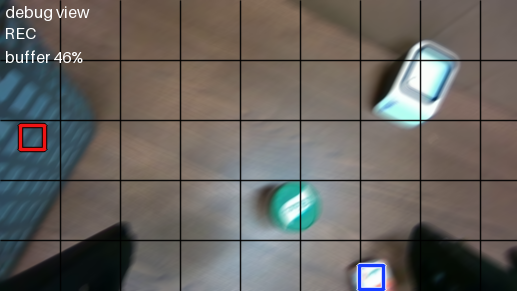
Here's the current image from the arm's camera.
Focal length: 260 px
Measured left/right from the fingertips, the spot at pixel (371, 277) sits 17.7 centimeters right.
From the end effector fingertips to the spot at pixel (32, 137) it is 27.6 centimeters.
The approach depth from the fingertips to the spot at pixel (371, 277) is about 20.6 centimeters.
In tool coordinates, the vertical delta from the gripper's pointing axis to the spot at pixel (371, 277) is 29.3 centimeters down.
